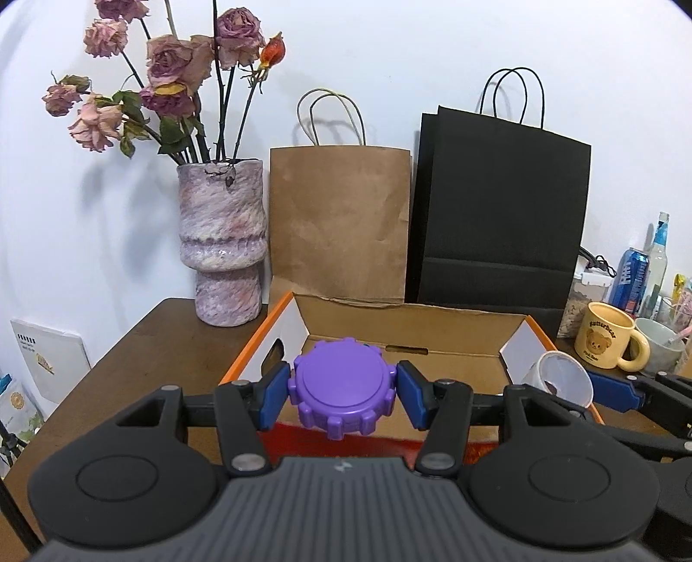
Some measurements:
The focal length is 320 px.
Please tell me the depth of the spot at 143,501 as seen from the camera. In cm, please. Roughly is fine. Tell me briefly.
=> The depth is 4 centimeters.
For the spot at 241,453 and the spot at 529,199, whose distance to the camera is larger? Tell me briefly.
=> Farther: the spot at 529,199
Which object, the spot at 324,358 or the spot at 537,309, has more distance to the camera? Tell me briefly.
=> The spot at 537,309 lies farther out.
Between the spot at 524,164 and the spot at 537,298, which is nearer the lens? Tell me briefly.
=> The spot at 524,164 is the nearer one.
